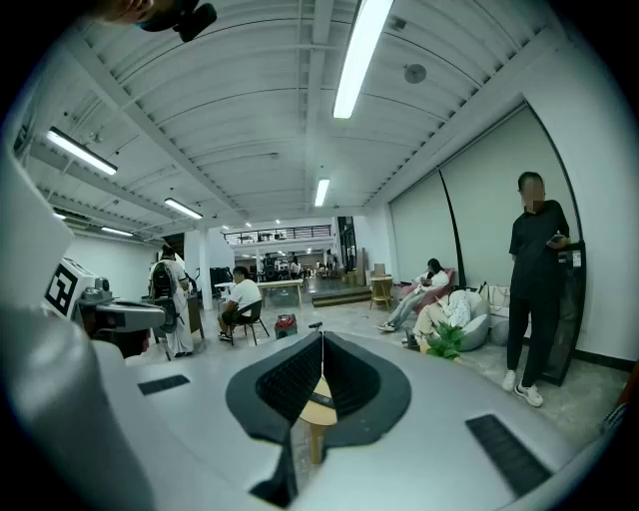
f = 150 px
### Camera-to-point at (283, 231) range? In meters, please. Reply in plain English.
The camera is 5.56 m from the point at (283, 231).

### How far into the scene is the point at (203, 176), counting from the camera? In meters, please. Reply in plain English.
The camera is 2.10 m from the point at (203, 176).

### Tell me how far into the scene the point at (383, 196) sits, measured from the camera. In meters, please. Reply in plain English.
The depth is 3.47 m.

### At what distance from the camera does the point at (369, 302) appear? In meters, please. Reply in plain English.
I'd estimate 3.76 m.

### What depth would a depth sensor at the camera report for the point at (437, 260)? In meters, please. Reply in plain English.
That's 2.16 m.

